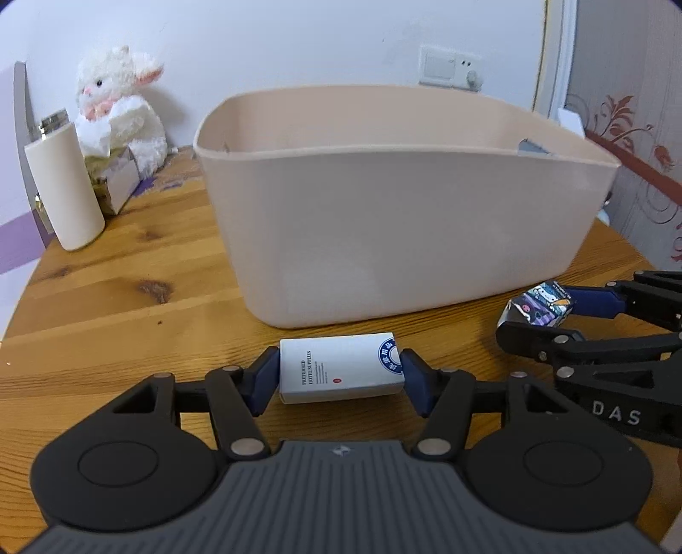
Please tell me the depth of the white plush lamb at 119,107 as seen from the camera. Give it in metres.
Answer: 0.313 m
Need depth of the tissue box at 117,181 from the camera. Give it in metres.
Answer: 0.316 m
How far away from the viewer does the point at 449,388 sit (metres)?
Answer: 0.088 m
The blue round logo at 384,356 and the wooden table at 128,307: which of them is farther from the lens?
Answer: the wooden table
